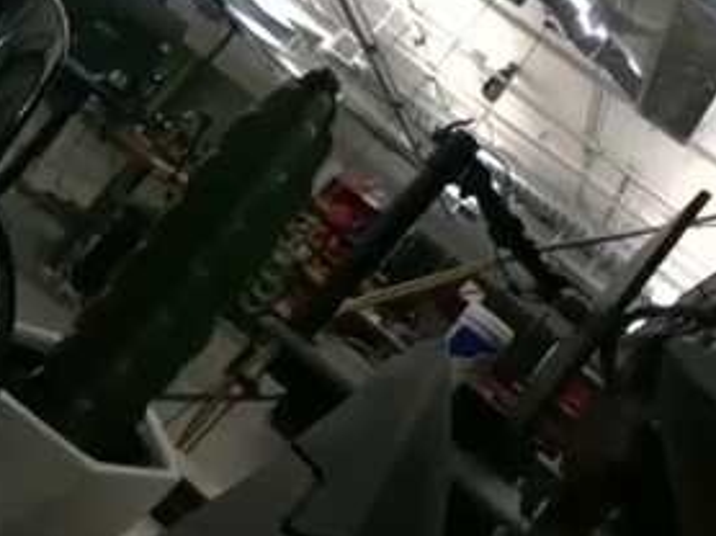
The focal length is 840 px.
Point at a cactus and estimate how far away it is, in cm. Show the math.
Location: (142, 328)
Edges: (156, 223), (241, 289)
Span in the image = √((241 - 156)² + (289 - 223)²) = 108 px
Actual span ≈ 5.9 cm
Distance from the camera = focal length × actual span / span in the image = 840 × 5.9 / 108 = 45.9 cm
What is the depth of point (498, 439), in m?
1.249
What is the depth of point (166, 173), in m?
3.925
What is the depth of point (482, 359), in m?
1.562
